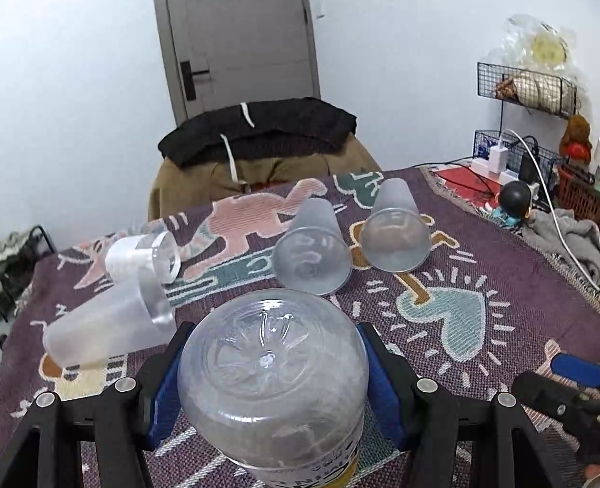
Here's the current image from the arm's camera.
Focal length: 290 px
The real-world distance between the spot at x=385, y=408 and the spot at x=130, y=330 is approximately 25.0 centimetres.
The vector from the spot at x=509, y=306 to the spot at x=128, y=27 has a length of 182.6 centimetres.
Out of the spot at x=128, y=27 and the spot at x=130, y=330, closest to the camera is the spot at x=130, y=330.
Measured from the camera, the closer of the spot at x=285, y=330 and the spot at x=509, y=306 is the spot at x=285, y=330.
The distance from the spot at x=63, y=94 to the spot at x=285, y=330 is 179.0 centimetres.
